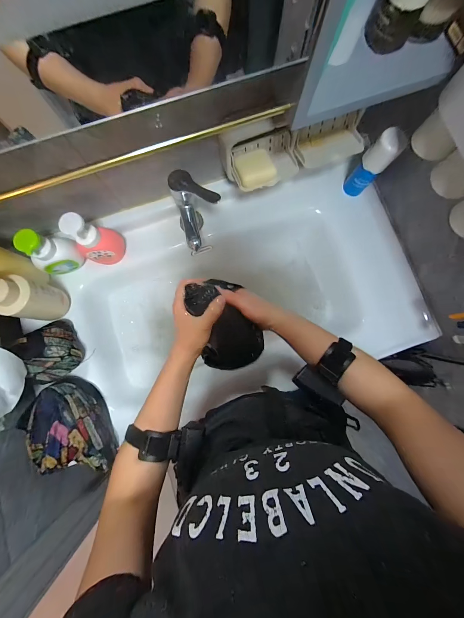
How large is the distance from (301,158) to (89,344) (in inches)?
23.96

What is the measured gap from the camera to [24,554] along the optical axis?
0.47 metres

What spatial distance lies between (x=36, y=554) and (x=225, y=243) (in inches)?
30.40

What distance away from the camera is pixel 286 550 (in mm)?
190

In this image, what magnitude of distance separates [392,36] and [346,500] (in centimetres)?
52.5

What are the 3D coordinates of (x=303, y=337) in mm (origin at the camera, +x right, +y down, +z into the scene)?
(109, 42, 390)

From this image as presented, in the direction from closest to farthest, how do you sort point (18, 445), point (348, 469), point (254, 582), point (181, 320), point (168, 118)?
1. point (254, 582)
2. point (348, 469)
3. point (181, 320)
4. point (168, 118)
5. point (18, 445)

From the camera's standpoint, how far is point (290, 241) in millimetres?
668

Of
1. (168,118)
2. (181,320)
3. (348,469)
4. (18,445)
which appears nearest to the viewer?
(348,469)

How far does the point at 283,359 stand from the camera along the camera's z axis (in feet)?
1.78

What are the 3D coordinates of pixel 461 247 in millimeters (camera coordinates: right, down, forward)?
(417, -115, 467)

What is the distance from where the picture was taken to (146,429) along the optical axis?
0.34 m

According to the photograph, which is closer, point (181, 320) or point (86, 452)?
point (181, 320)

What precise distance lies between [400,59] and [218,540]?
0.59 metres

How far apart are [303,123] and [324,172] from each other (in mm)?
314

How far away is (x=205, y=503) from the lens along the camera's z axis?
23.5 cm

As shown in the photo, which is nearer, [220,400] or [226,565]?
[226,565]

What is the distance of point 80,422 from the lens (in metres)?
0.48

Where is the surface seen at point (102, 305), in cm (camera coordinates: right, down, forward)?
(-32.5, -1.1, 60.8)

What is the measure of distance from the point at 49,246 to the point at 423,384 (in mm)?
949

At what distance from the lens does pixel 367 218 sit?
1.977ft

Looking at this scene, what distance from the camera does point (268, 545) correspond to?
0.20 metres
